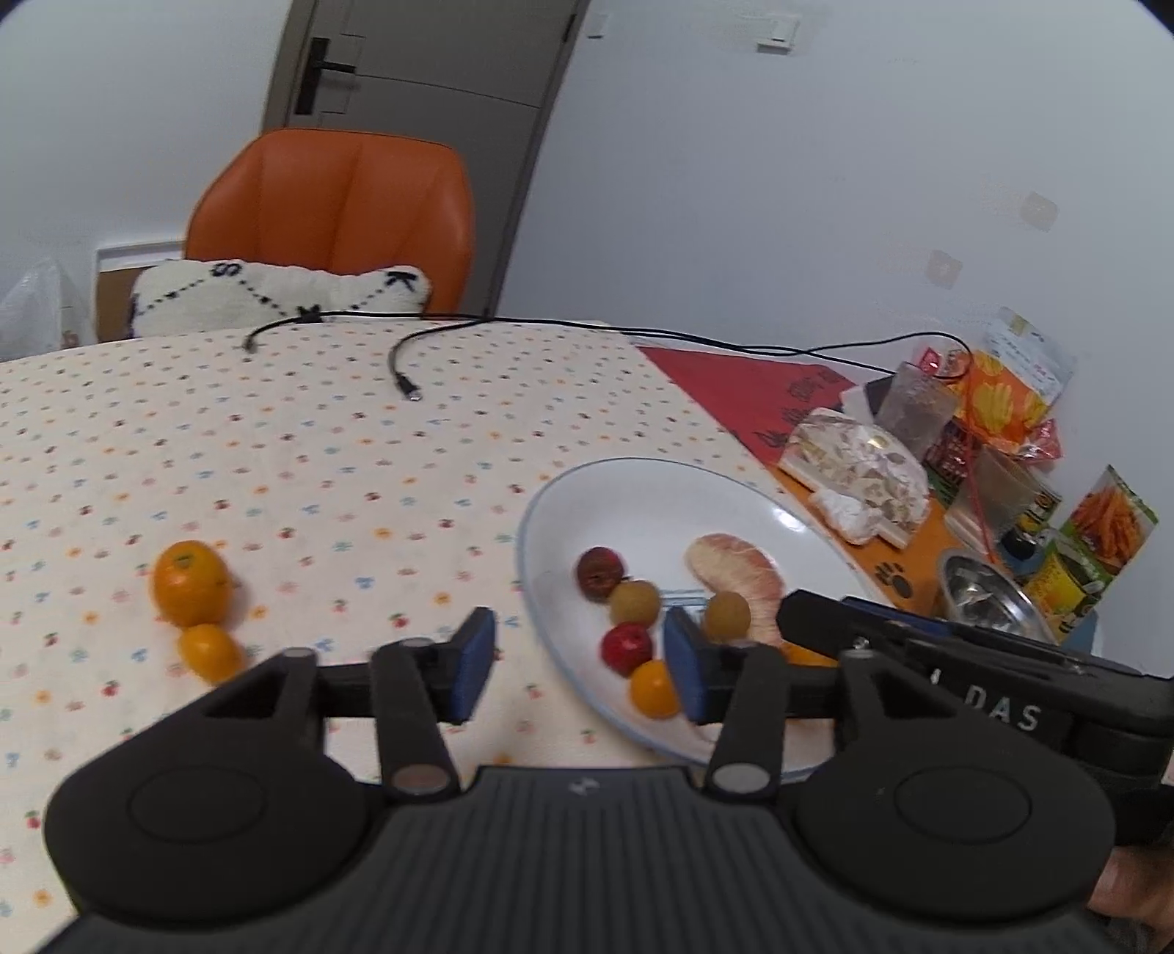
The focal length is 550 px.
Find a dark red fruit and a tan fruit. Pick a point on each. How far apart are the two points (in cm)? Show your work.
Dark red fruit: pixel (599, 573), depth ≈ 26.2 cm
Tan fruit: pixel (636, 600), depth ≈ 25.0 cm
Gap across the image ≈ 2.0 cm
Depth gap = 26.2 − 25.0 = 1.2 cm
Total distance = √(gap across the image² + depth gap²) = √(2.0² + 1.2²) = 2.3 cm
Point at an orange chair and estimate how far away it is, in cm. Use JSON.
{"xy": [329, 211], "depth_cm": 72.8}
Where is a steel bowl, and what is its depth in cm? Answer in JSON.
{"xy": [984, 594], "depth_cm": 35.3}
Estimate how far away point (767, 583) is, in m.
0.292
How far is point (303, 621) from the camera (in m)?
0.215
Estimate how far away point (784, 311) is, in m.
0.954
